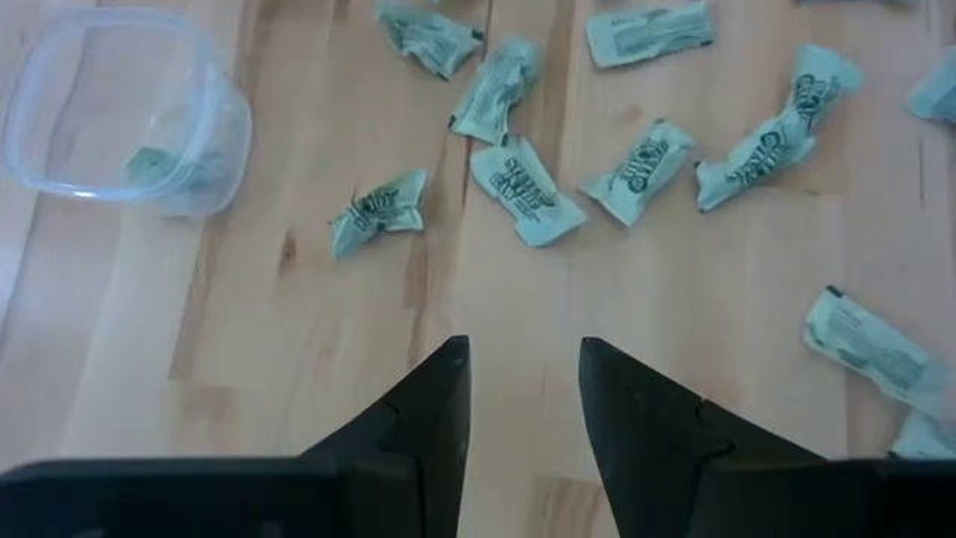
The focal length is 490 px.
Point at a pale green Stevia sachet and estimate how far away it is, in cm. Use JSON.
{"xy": [625, 189], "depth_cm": 22.0}
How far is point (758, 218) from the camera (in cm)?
22.2
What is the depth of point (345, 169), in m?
0.243
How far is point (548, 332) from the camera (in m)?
0.219
